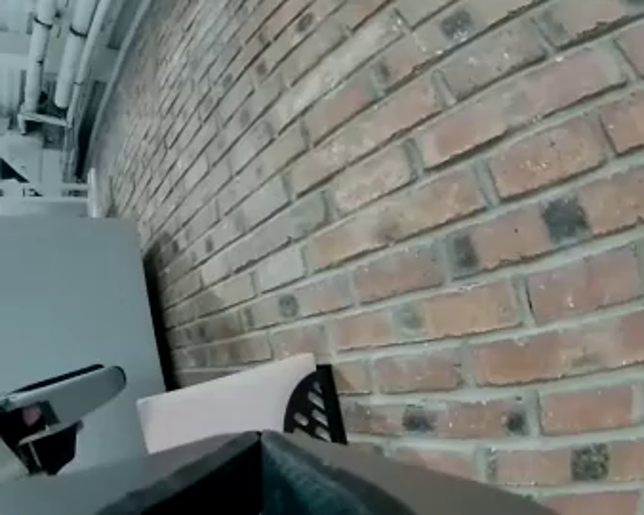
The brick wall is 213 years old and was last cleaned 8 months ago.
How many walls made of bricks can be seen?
One
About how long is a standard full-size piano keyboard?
A standard 88-key piano keyboard is about 1.2 metres long.
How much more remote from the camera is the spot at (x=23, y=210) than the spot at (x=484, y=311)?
21.3 in
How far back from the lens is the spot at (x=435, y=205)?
12.3 in
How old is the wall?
213 years
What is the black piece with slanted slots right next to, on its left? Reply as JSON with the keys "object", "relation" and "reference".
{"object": "black slotted piece", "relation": "next to", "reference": "pale pink panel"}
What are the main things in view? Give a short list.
Brick wall, white pipes, grey-blue surface, pale pink panel, black slotted piece, gripper
